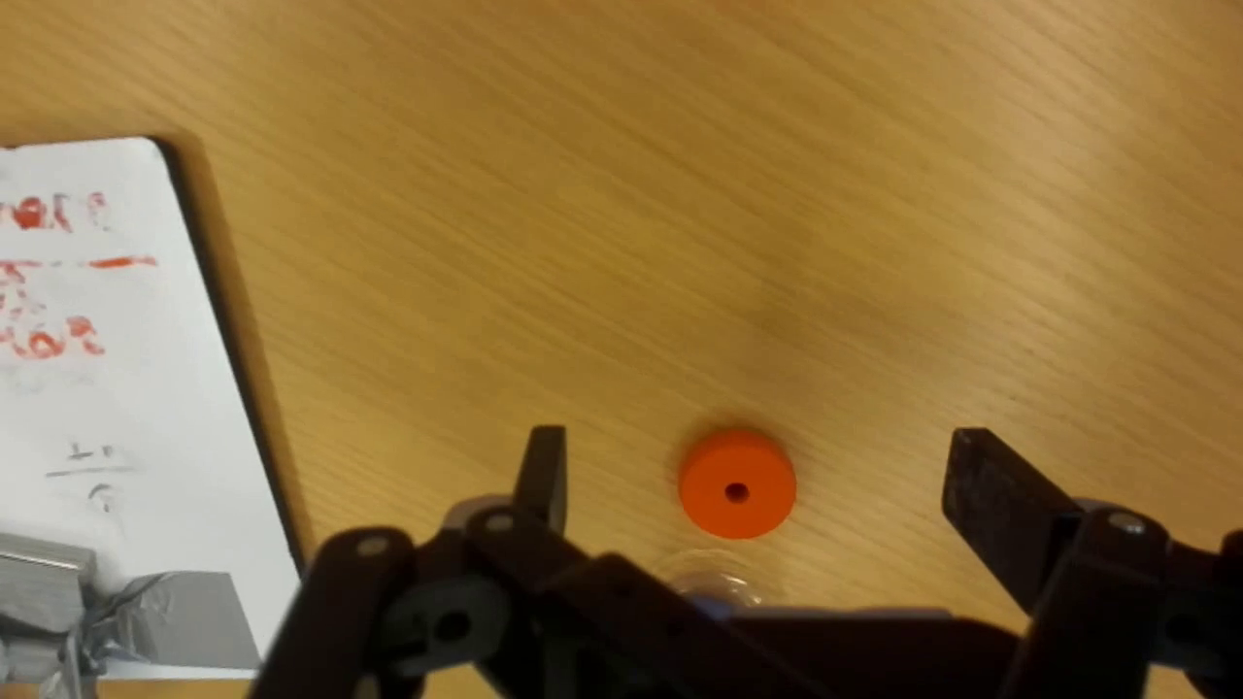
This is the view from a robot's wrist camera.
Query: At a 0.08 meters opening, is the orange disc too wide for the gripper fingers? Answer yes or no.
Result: No.
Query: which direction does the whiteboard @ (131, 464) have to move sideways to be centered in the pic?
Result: right
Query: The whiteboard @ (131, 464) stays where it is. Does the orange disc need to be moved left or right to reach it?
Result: left
